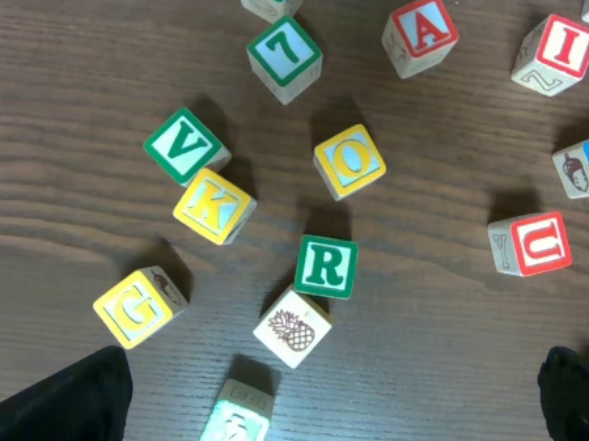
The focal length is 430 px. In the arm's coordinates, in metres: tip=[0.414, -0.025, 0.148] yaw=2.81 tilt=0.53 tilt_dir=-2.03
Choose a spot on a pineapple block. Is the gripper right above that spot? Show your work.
Pineapple block: pixel (295, 325)
Going straight down, the gripper lands at: (310, 303)
Offset right in the image ≈ -0.007 m
Offset up in the image ≈ -0.011 m
Image right, in the arm's axes = (cos(yaw), sin(yaw)) = (cos(2.81), sin(2.81)) = (-0.946, 0.326)
Image up, in the arm's axes = (-sin(yaw), cos(yaw)) = (-0.326, -0.946)
Move = offset right * image right + offset up * image up = -0.007 * (-0.946, 0.326) + (-0.011) * (-0.326, -0.946) = (0.010, 0.008) m
Target = tip + move = (0.414, -0.025) + (0.010, 0.008) = (0.424, -0.017) m
Distance to move = sqrt(0.010^2 + 0.008^2) = 0.013 m
Lined up (within 0.02 m)? 0.013 < 0.02, so yes
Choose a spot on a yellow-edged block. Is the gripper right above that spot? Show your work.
Yellow-edged block: pixel (350, 164)
Going straight down, the gripper lands at: (310, 303)
Offset right in the image ≈ 0.020 m
Offset up in the image ≈ 0.072 m
Image right, in the arm's axes = (cos(yaw), sin(yaw)) = (cos(2.81), sin(2.81)) = (-0.946, 0.326)
Image up, in the arm's axes = (-sin(yaw), cos(yaw)) = (-0.326, -0.946)
Move = offset right * image right + offset up * image up = 0.020 * (-0.946, 0.326) + 0.072 * (-0.326, -0.946) = (-0.042, -0.062) m
Target = tip + move = (0.414, -0.025) + (-0.042, -0.062) = (0.372, -0.087) m
Distance to move = sqrt((-0.042)^2 + (-0.062)^2) = 0.075 m
Lined up (within 0.02 m)? 0.075 >= 0.02, so no
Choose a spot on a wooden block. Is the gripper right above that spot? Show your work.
Wooden block: pixel (143, 301)
Going straight down, the gripper lands at: (310, 303)
Offset right in the image ≈ -0.084 m
Offset up in the image ≈ -0.001 m
Image right, in the arm's axes = (cos(yaw), sin(yaw)) = (cos(2.81), sin(2.81)) = (-0.946, 0.326)
Image up, in the arm's axes = (-sin(yaw), cos(yaw)) = (-0.326, -0.946)
Move = offset right * image right + offset up * image up = -0.084 * (-0.946, 0.326) + (-0.001) * (-0.326, -0.946) = (0.080, -0.026) m
Target = tip + move = (0.414, -0.025) + (0.080, -0.026) = (0.494, -0.051) m
Distance to move = sqrt(0.080^2 + (-0.026)^2) = 0.084 m
Lined up (within 0.02 m)? 0.084 >= 0.02, so no
